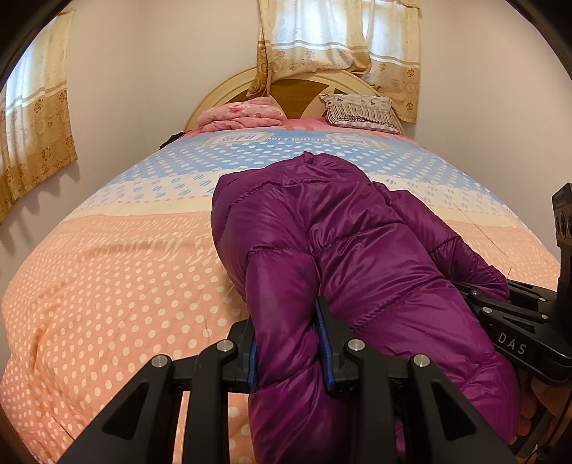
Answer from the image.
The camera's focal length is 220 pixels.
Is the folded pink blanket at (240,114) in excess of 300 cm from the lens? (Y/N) N
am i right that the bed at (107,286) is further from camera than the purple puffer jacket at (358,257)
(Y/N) Y
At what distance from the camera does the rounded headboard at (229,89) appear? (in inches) Roughly 54.6 in from the viewpoint.
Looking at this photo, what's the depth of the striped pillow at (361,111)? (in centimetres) It's 129.5 cm away.
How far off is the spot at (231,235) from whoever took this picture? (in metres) About 0.131 m from the camera.
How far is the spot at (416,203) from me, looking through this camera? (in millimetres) Approximately 180 mm.
